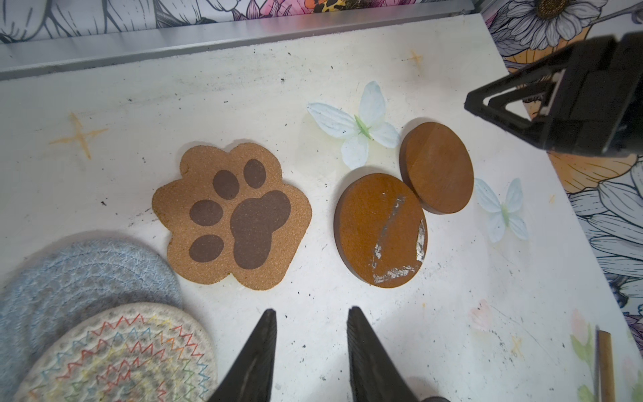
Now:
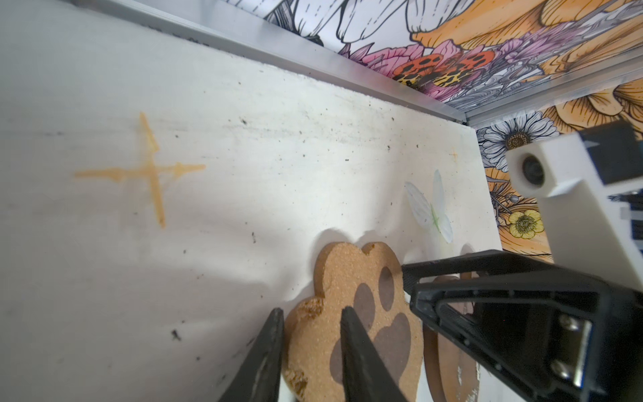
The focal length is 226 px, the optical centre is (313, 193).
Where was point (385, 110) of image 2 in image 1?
[278, 49]
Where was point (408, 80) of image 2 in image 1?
[335, 5]
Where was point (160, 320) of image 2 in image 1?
[95, 197]
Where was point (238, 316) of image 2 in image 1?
[137, 198]
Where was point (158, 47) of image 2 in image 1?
[74, 78]
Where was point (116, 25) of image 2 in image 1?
[54, 76]
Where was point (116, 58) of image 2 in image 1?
[56, 91]
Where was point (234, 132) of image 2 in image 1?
[124, 107]
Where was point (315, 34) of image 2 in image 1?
[200, 17]
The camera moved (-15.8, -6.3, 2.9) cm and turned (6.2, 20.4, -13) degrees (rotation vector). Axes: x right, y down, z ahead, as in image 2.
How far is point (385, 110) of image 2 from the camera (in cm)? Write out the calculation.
Match in image 1: (278, 49)
Lens distortion: small, but non-square pixels can throw off triangulation
Depth by eye: about 20.5 cm
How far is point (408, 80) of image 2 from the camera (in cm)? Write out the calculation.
Match in image 1: (335, 5)
Lens distortion: small, but non-square pixels can throw off triangulation
Depth by eye: about 29.5 cm
